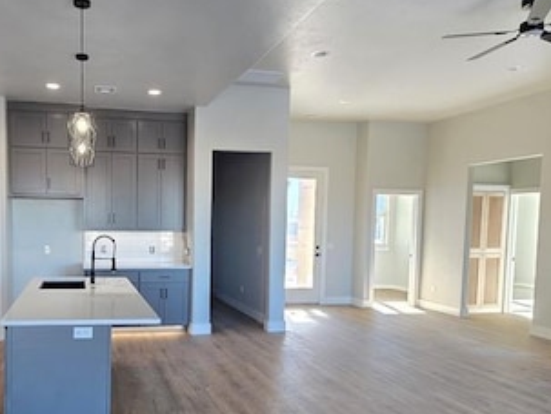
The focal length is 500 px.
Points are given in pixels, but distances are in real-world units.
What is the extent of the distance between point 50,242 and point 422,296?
6.42 meters

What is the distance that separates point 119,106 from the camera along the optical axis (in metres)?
6.23

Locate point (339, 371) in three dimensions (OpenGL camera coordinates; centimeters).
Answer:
(58, -164, -501)

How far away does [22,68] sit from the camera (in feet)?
14.9

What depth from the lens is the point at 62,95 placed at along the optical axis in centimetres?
566

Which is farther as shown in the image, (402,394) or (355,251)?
(355,251)

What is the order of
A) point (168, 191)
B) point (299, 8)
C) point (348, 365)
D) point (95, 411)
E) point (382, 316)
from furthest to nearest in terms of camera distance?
point (382, 316), point (168, 191), point (348, 365), point (299, 8), point (95, 411)

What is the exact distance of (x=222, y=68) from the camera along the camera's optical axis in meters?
4.78

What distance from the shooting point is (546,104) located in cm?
749

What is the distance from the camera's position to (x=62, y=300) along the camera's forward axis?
318cm

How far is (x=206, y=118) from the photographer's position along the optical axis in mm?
6385

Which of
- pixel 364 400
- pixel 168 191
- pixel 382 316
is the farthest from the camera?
pixel 382 316

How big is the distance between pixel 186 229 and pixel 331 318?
2686 mm

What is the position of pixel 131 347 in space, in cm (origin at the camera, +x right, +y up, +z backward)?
(-167, -163, -543)

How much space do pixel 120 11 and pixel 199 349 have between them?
364 centimetres

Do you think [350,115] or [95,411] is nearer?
[95,411]

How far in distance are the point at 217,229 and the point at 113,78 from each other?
4306 millimetres

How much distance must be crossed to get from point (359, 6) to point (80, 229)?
4254 mm

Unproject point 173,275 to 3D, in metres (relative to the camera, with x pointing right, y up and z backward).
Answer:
(-1.34, -0.89, -6.23)

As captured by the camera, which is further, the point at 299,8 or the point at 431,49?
the point at 431,49

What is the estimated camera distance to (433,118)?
30.3ft

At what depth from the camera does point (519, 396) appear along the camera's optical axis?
4.60m

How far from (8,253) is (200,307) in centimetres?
252
